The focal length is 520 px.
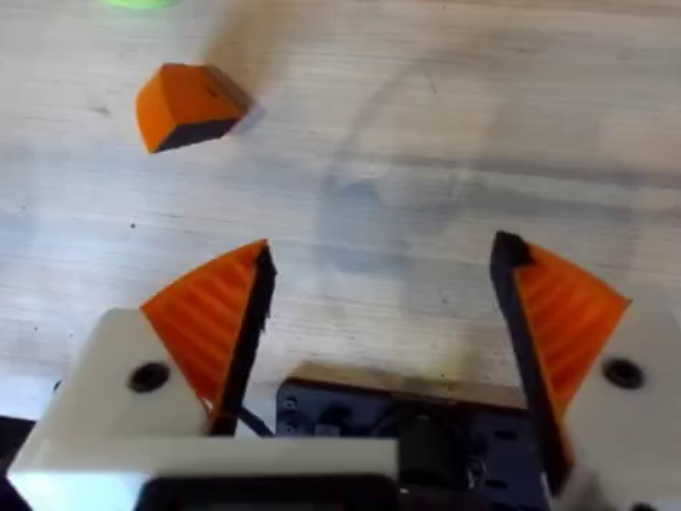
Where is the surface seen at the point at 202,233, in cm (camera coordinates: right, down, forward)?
(-9.1, -1.5, 35.1)

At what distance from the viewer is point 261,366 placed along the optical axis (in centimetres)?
36.7

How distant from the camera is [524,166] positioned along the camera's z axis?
307 millimetres

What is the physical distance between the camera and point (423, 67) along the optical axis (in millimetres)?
304

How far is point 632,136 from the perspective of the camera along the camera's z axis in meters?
0.29

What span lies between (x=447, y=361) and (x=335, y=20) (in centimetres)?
22.6

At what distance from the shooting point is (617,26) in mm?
281

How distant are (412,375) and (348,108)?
18.0 cm

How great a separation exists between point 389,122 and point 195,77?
11.4 cm

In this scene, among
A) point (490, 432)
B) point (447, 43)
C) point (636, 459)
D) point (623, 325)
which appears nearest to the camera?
point (636, 459)

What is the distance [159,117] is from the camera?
10.09 inches

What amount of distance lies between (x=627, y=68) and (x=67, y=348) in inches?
16.24

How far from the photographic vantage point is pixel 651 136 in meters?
0.29

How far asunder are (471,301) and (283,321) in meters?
0.13

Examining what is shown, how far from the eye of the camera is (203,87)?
293mm

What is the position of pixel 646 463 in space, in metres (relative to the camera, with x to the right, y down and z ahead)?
(0.073, 0.050, 0.120)

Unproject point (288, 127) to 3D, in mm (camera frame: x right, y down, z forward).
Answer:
(-32, -80, 325)

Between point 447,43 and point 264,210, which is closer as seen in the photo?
point 447,43

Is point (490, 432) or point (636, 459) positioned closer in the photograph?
point (636, 459)

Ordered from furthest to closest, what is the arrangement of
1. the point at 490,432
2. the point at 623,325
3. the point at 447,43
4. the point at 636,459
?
1. the point at 490,432
2. the point at 447,43
3. the point at 623,325
4. the point at 636,459

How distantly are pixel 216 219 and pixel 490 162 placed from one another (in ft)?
0.59

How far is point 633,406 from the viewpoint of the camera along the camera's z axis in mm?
136

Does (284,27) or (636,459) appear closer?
(636,459)
